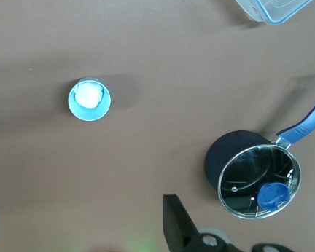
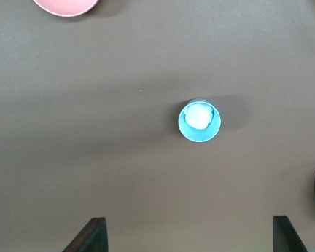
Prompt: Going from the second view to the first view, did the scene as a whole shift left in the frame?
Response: Yes

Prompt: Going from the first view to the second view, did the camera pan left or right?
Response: Left

